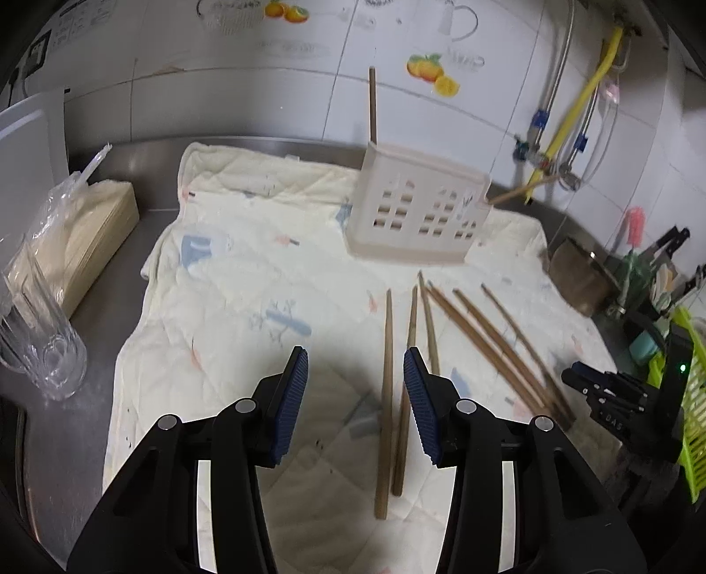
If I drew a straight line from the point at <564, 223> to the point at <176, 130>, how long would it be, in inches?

34.6 in

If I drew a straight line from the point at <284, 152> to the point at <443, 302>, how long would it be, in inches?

11.9 in

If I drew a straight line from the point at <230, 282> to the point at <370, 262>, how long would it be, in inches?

7.0 in

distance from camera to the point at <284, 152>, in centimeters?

35.1 cm

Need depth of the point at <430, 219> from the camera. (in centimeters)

33.2 cm

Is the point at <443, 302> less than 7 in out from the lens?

No

